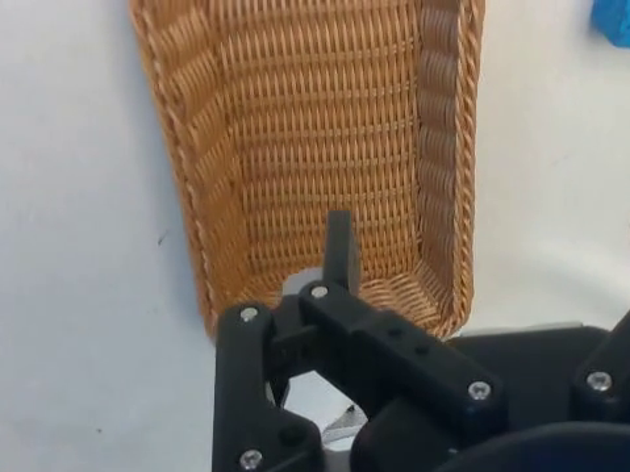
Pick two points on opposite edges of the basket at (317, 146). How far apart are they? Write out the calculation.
True span ≈ 18.5 cm
Edges: (174, 167), (472, 167)
Span in pixels = 472 - 174 = 298 px
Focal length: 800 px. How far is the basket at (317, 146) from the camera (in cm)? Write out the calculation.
Distance from the camera = focal length · true span / span in pixels = 800 · 18.5 / 298 = 49.7 cm
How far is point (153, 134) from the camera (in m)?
0.540
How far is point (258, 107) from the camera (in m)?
0.520
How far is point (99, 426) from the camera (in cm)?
70.6
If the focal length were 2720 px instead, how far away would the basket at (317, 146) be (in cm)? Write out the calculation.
Distance from the camera = focal length · true span / span in pixels = 2720 · 18.5 / 298 = 168.9 cm
